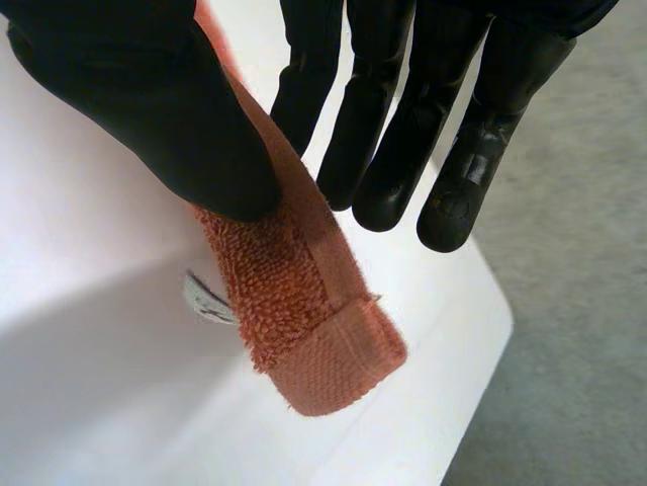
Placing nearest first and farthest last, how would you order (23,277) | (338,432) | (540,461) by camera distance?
(23,277) < (338,432) < (540,461)

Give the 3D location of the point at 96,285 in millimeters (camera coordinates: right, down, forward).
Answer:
(-158, 32, 279)

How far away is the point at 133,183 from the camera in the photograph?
1.025 ft

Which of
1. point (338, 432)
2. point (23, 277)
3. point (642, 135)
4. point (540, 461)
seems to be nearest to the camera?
point (23, 277)

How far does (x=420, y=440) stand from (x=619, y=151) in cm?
48.6

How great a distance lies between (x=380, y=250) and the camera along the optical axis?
514mm

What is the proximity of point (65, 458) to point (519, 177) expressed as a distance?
0.680m

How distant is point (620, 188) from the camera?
22.67 inches

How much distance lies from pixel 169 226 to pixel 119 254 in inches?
1.74

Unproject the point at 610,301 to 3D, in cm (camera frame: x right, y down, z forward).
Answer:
(46.5, 9.8, 63.1)

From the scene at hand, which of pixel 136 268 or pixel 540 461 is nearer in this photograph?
pixel 136 268

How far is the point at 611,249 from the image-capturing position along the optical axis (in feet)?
1.994

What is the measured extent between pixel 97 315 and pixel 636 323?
2.430 ft

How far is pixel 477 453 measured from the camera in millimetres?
891

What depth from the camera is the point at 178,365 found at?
30.2 cm

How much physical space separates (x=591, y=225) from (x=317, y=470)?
1.795 feet

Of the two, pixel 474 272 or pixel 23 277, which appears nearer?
pixel 23 277

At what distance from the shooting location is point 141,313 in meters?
0.294

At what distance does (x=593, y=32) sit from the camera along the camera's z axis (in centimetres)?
53.8

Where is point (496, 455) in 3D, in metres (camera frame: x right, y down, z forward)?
(0.387, 0.471, 0.863)

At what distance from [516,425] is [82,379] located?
839mm

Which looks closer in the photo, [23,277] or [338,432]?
[23,277]

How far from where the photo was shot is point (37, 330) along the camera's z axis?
0.824 ft
